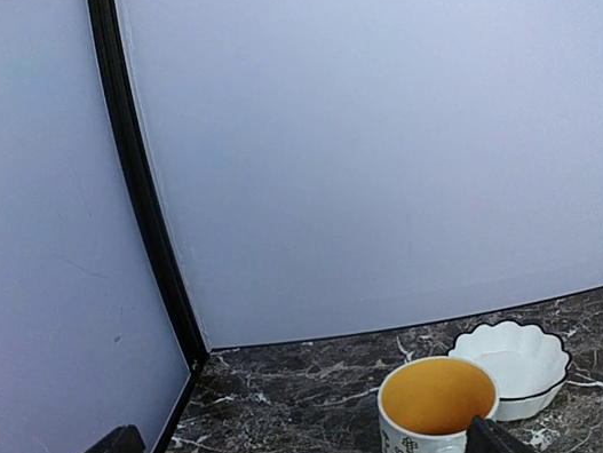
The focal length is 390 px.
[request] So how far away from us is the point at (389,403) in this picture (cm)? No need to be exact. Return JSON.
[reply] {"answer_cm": 27}
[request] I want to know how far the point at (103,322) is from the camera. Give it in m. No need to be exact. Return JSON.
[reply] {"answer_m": 0.41}
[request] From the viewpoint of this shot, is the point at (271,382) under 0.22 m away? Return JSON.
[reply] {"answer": false}
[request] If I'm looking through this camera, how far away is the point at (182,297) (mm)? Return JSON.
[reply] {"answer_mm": 578}
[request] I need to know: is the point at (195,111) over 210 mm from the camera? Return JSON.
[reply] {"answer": true}
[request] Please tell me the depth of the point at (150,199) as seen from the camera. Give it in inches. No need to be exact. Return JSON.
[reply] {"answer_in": 21}
